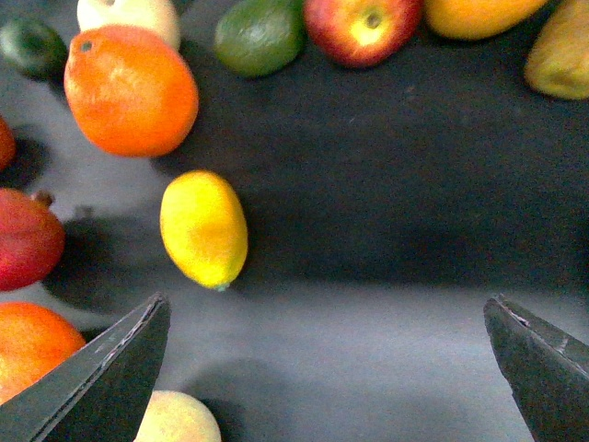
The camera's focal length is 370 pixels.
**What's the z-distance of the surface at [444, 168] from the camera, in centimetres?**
25.6 centimetres

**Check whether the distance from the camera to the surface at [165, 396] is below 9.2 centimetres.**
No

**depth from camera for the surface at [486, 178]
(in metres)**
0.246 metres

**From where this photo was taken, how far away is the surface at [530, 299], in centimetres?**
21.3 centimetres

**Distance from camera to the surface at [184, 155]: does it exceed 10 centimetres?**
Yes

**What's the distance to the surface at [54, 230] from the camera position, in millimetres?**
298 millimetres

